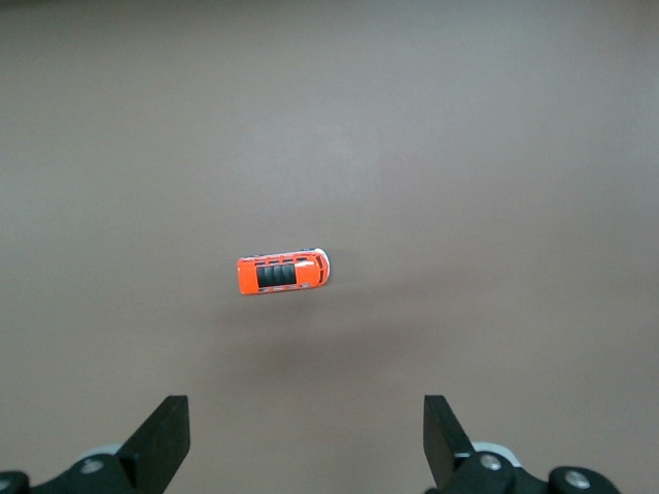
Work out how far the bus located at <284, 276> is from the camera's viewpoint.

It's about 520 mm away.

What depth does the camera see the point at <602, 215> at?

559 mm.

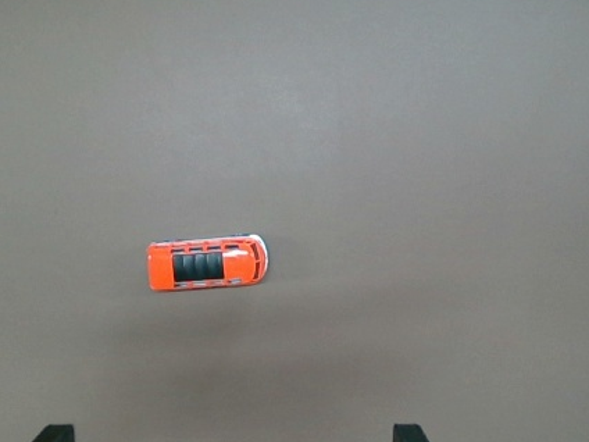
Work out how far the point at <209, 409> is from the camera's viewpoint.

It's about 592 mm away.

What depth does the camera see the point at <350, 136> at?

574 mm.

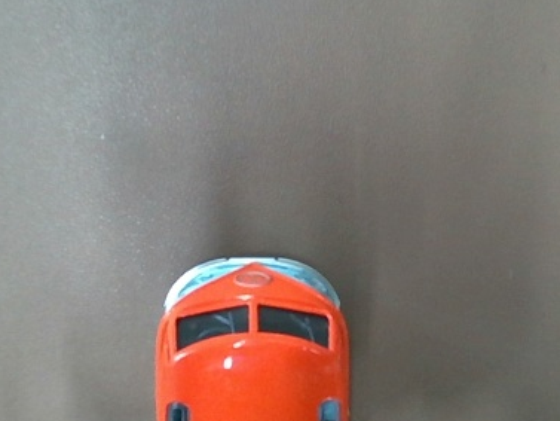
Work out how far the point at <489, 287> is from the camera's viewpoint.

It's about 169 mm away.

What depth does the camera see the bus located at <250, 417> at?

122 mm.

